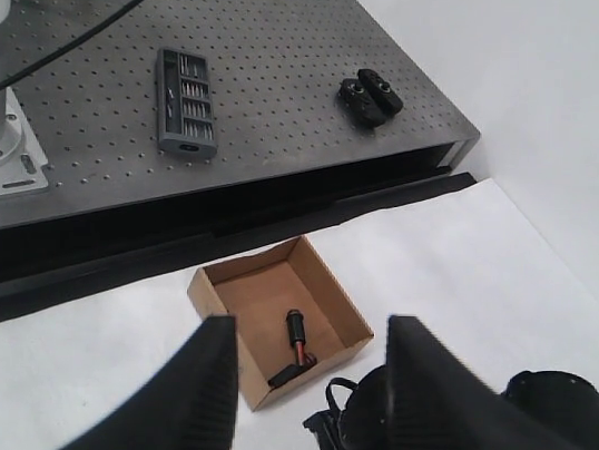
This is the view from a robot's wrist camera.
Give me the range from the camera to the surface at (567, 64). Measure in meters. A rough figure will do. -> 0.82
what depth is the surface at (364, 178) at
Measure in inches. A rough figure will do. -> 33
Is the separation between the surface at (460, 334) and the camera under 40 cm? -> No.
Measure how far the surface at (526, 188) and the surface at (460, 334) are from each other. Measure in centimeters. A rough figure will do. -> 34
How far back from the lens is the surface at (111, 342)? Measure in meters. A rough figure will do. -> 0.53
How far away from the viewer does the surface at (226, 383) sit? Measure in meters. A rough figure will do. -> 0.11
